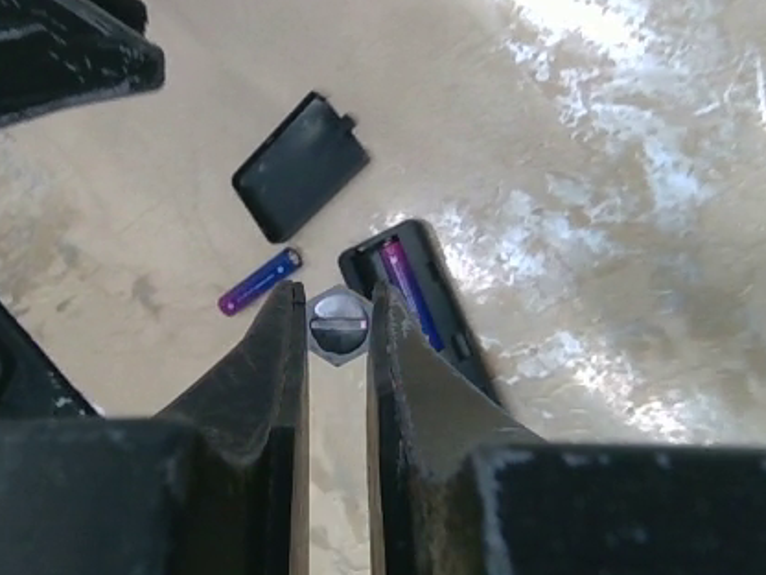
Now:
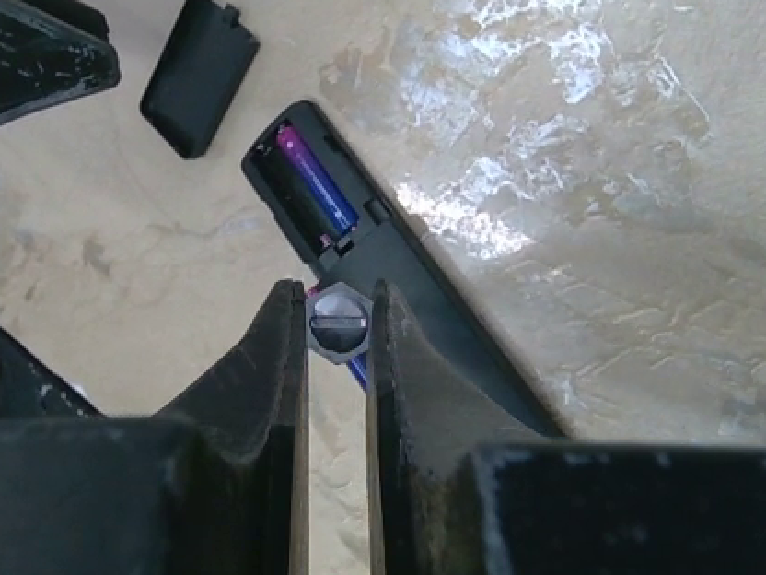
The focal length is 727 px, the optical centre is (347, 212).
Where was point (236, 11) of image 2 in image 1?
[352, 123]
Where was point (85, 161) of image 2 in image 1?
[154, 202]
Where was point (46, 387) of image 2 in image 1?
[64, 400]
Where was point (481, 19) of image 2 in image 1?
[592, 215]
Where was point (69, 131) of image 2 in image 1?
[142, 169]
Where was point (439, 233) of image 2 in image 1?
[507, 382]
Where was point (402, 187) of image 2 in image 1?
[482, 332]
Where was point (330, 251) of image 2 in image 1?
hidden
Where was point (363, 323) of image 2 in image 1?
on the gripper
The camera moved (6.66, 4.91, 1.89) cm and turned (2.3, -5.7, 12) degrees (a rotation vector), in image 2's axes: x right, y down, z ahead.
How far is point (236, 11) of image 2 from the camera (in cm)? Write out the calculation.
Same point in image 1: (352, 123)
Lens distortion: small
Corrected for the turn = (352, 123) rotated by (-2.3, 5.7, -12) degrees = (408, 145)
Parallax in x = 408 - 236 = 172 px
Pixels from centre = 408 - 347 = 61 px
Depth = (focal length × move right - pixels from centre × move ahead) / parallax = (727 × 6.66 - 61 × 1.89) / 172 = (4841.82 - 115.29) / 172 = 4726.53 / 172 = 27.5 cm
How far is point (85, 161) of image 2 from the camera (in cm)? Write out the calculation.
Same point in image 1: (154, 202)
Lens distortion: small
Corrected for the turn = (154, 202) rotated by (-2.3, 5.7, -12) degrees = (234, 263)
Parallax in x = 234 - 85 = 149 px
Pixels from centre = 234 - 347 = -113 px
Depth = (focal length × move right - pixels from centre × move ahead) / parallax = (727 × 6.66 - (-113) × 1.89) / 149 = (4841.82 - (-213.57)) / 149 = 5055.39 / 149 = 33.9 cm
